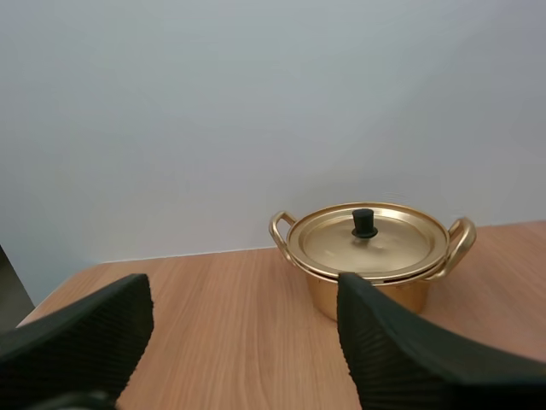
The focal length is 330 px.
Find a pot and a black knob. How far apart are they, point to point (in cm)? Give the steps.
Pot: at (391, 243), depth ~ 33.2 cm
Black knob: at (364, 230), depth ~ 34.7 cm
Difference across the image ~ 2.6 cm
Depth difference = 34.7 - 33.2 = 1.5 cm
Distance = sqrt(difference across the image**2 + depth difference**2) = sqrt(2.6**2 + 1.5**2) = 3.0 cm
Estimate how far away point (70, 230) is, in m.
0.505
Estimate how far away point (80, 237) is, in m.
0.511
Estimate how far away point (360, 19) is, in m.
0.393
